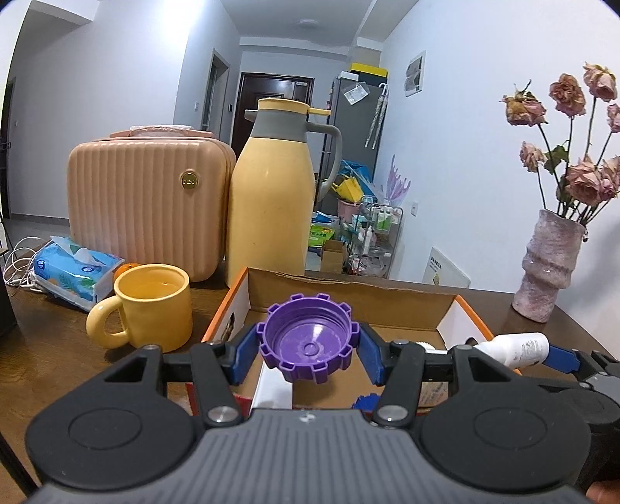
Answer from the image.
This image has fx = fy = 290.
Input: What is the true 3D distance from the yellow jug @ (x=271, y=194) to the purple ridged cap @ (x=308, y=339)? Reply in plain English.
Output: Straight-line distance, the yellow jug @ (x=271, y=194) to the purple ridged cap @ (x=308, y=339): 296 millimeters.
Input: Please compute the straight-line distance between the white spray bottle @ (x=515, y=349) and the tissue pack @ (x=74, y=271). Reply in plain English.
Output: The real-world distance between the white spray bottle @ (x=515, y=349) and the tissue pack @ (x=74, y=271) is approximately 503 millimeters.
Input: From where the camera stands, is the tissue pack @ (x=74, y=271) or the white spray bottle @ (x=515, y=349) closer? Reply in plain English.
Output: Between the tissue pack @ (x=74, y=271) and the white spray bottle @ (x=515, y=349), the one closer to the camera is the white spray bottle.
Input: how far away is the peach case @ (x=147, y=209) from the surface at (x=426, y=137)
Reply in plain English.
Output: The surface at (x=426, y=137) and the peach case @ (x=147, y=209) sit about 1790 millimeters from each other.
